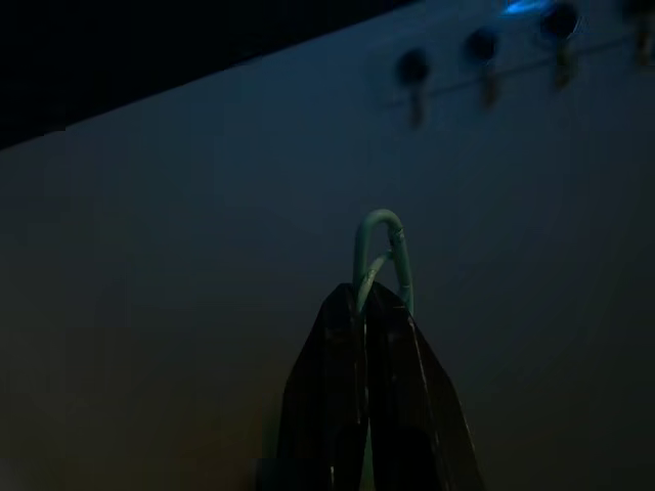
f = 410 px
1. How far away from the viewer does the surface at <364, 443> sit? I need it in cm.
About 7.6 centimetres.
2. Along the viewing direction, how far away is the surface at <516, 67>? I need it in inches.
About 12.3 inches.
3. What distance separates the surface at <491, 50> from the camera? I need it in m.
About 0.313 metres.
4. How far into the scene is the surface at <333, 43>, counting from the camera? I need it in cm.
About 33.5 centimetres.
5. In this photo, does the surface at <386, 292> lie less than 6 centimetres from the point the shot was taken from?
Nope.
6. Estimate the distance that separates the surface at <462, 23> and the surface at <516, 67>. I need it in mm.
About 54 millimetres.
